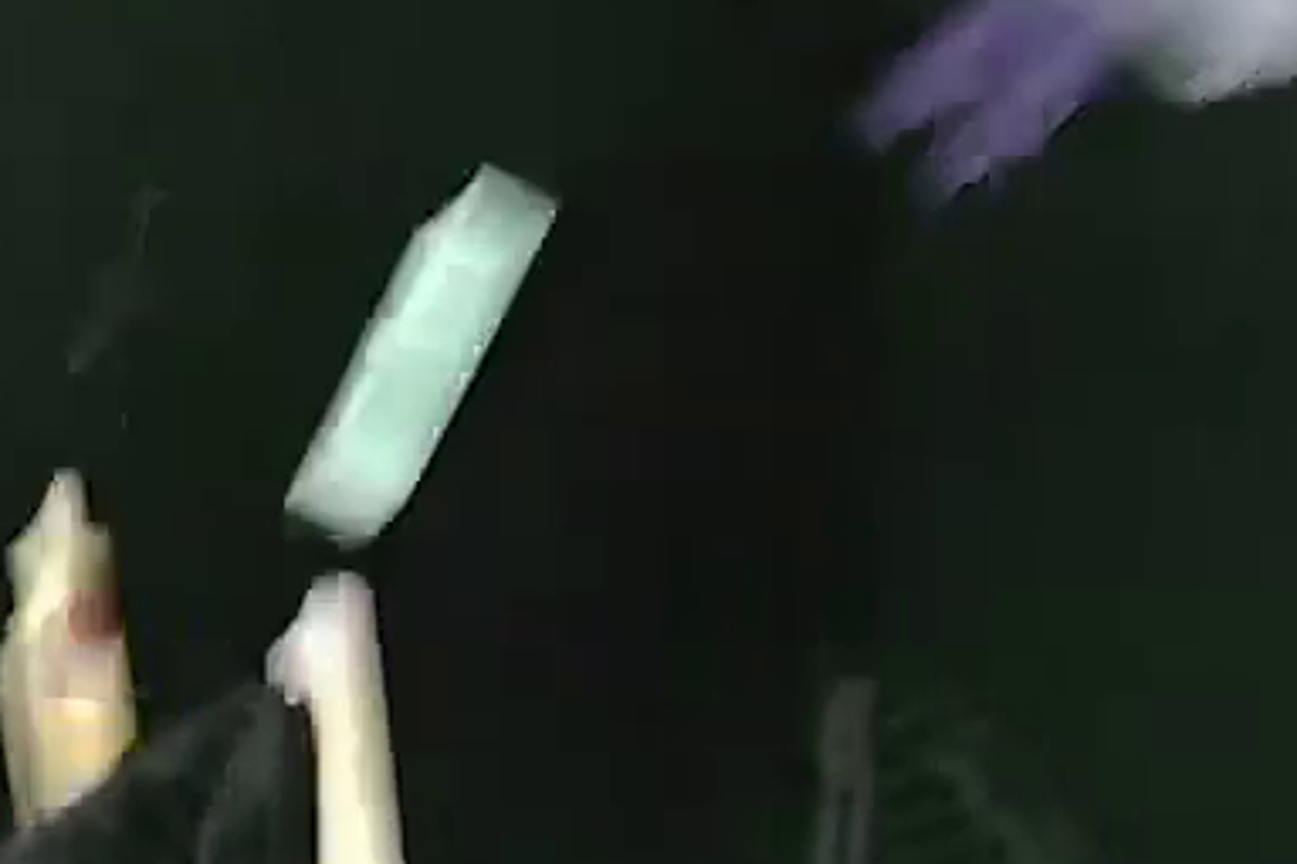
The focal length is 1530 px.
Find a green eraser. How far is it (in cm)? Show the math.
Pixel: (418, 350)
Endpoints: (325, 535), (511, 174)
Size in the image = sqrt((511 - 325)**2 + (535 - 174)**2) = 406 px
Actual size ~ 7.1 cm
Distance = focal length * actual size / size in the image = 1530 * 7.1 / 406 = 26.8 cm
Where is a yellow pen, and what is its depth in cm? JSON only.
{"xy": [59, 655], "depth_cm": 23.9}
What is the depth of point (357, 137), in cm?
26.3
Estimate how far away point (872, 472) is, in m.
0.270
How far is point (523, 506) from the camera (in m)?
0.260
